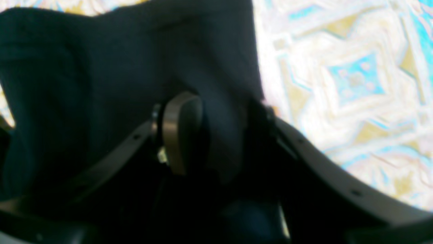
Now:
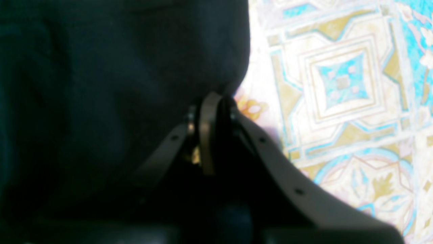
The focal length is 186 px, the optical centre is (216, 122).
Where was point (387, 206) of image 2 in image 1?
hidden
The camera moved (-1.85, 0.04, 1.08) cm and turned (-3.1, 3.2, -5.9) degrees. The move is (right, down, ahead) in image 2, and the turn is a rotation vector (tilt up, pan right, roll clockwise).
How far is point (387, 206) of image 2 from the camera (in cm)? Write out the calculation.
In image 1: hidden, so can't triangulate
Depth ≈ 13.9 cm
